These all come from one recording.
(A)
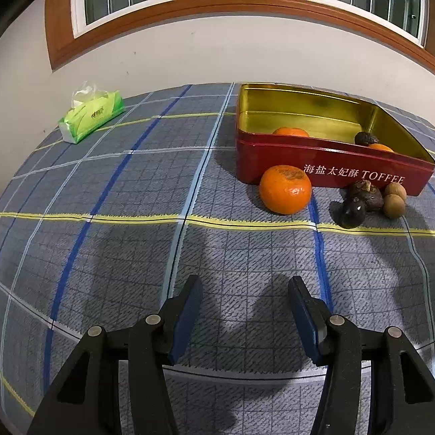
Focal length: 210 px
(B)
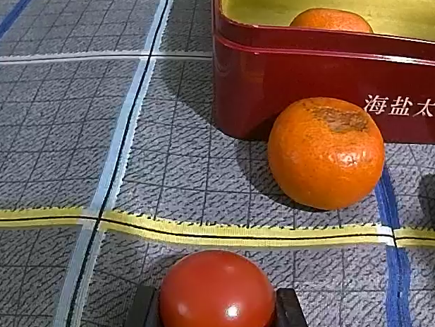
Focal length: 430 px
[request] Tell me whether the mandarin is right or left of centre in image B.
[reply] right
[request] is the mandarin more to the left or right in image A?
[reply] right
